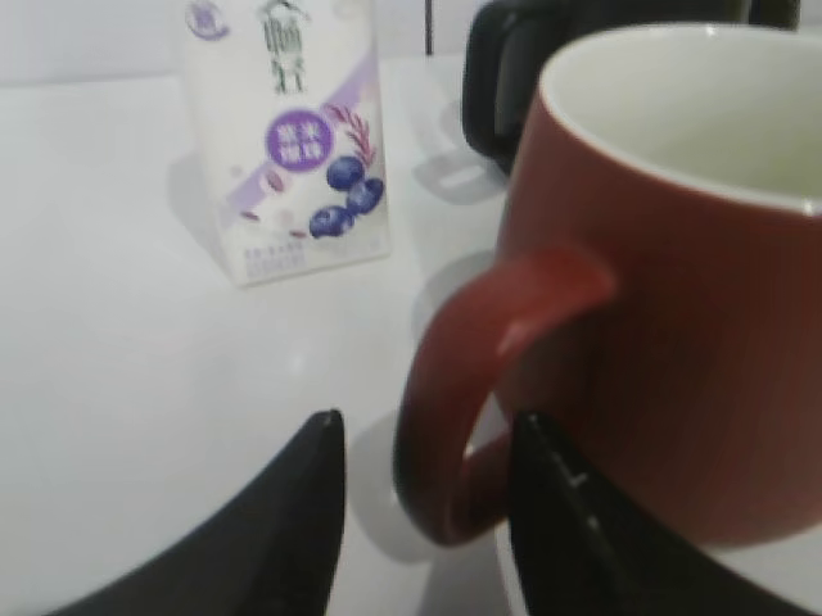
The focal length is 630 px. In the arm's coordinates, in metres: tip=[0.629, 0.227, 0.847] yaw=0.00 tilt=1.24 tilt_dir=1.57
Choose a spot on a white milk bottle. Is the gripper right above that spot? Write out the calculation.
White milk bottle: at (288, 141)
Going straight down, the gripper lands at: (423, 452)
Offset right in the picture ≈ -0.038 m
Offset up in the picture ≈ 0.091 m
Picture right, in the arm's axes = (cos(yaw), sin(yaw)) = (cos(0.00), sin(0.00)) = (1.000, 0.000)
Picture up, in the arm's axes = (-sin(yaw), cos(yaw)) = (0.000, 1.000)
Move = offset right × picture right + offset up × picture up = -0.038 × (1.000, 0.000) + 0.091 × (0.000, 1.000) = (-0.038, 0.091) m
Goal = tip + move = (0.629, 0.227) + (-0.038, 0.091) = (0.591, 0.318) m
Length of the move = √((-0.038)² + 0.091²) = 0.099 m
Lined up (within 0.02 m)? 0.099 ≥ 0.02, so no
